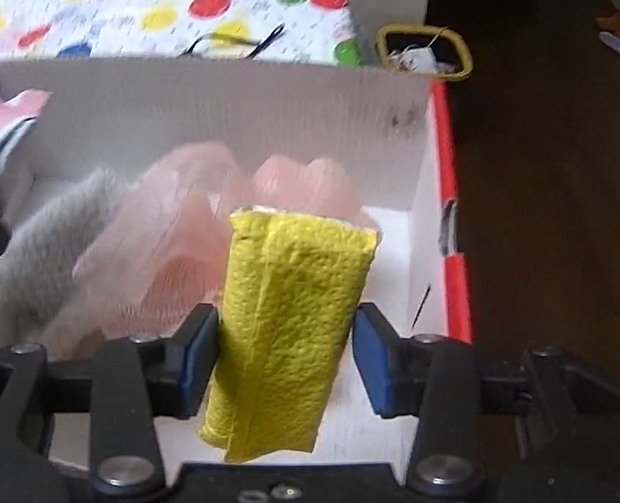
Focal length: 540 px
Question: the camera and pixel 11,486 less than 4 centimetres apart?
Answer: no

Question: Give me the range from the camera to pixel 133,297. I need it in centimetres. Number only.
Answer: 21.6

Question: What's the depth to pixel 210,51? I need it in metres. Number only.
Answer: 0.451

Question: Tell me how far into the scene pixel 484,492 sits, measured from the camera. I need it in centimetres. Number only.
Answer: 6.3

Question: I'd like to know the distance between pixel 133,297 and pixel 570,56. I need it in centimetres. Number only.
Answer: 197.3

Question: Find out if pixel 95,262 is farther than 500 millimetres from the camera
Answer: no

